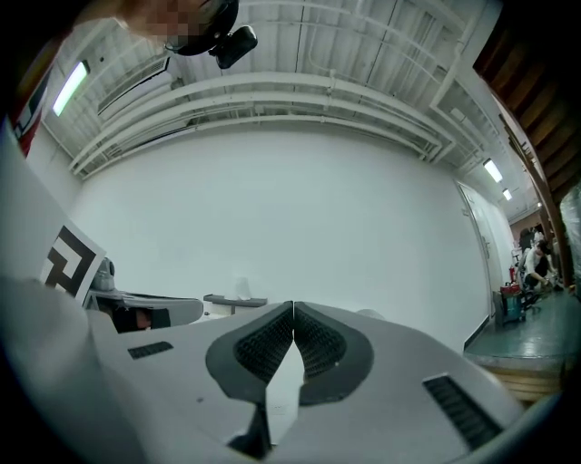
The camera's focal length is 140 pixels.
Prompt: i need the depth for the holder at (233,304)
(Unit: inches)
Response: about 22.0 in

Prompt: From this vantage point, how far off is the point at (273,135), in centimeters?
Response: about 118.4 cm

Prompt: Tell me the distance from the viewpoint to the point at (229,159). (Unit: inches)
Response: about 40.1 in

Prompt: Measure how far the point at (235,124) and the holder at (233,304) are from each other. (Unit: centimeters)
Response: about 174.2 cm

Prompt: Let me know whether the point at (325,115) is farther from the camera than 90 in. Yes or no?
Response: no

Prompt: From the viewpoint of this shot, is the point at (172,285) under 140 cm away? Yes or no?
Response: yes

